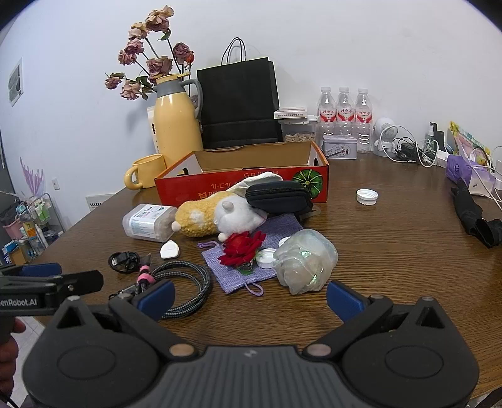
* **the black pouch at x=276, y=197 end-to-end length:** 7.8 centimetres.
* **deeper object, the red cardboard box at x=290, y=160 vs the red rose at x=241, y=247:** The red cardboard box.
* **which farther the purple pouch at x=283, y=225 or the plush toy at x=225, y=211:** The purple pouch.
